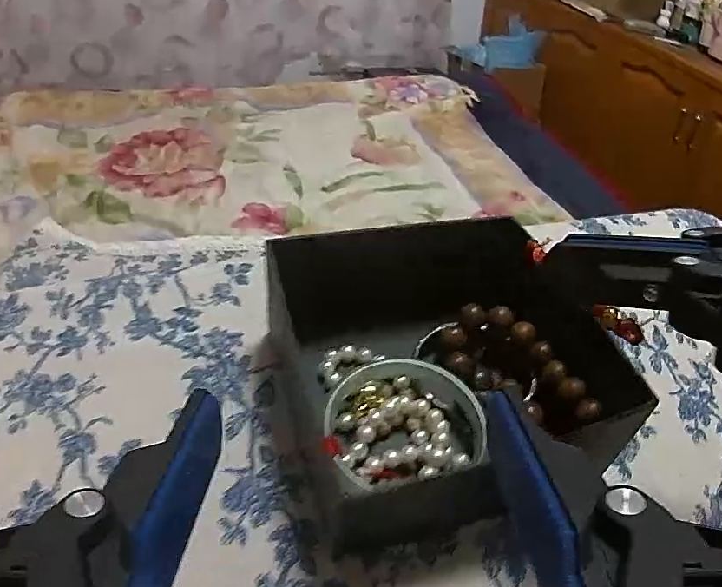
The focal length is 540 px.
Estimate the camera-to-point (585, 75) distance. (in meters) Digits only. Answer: 1.579
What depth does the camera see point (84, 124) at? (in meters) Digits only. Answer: 1.049
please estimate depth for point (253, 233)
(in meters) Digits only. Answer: 0.796
